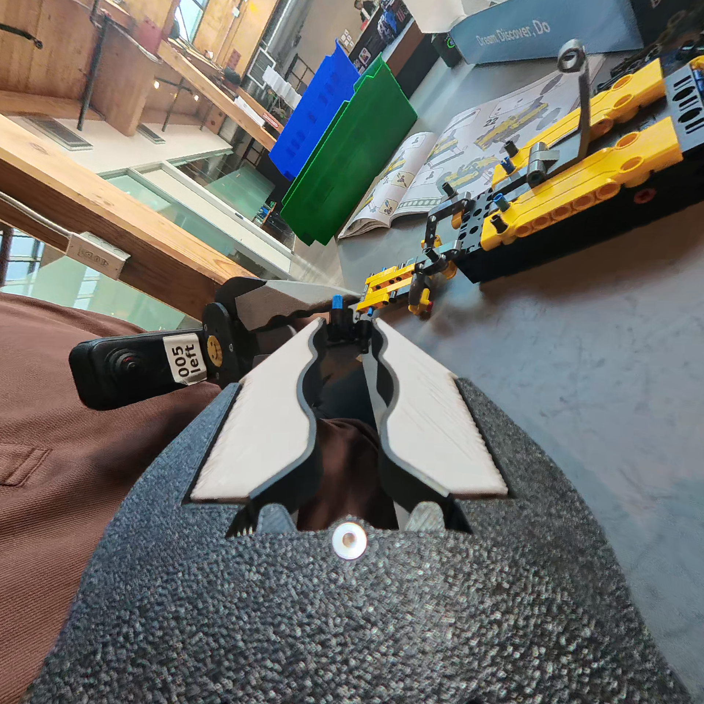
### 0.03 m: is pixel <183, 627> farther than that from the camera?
yes

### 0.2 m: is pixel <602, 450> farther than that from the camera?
no

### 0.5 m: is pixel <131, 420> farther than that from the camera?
no

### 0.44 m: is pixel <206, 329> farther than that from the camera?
no

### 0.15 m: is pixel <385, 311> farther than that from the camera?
yes

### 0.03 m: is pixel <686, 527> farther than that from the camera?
yes

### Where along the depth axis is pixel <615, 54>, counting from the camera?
0.196 m

